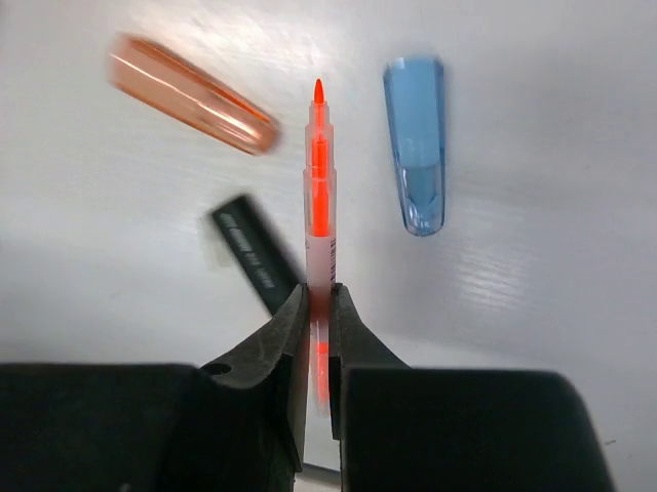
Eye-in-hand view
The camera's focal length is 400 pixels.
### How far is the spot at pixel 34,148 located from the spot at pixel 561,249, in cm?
30.6 centimetres

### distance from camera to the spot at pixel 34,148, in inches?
9.3 inches

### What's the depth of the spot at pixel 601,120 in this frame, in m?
0.189 metres

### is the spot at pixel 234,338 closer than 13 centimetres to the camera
No

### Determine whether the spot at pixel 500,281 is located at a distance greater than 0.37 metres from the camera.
No

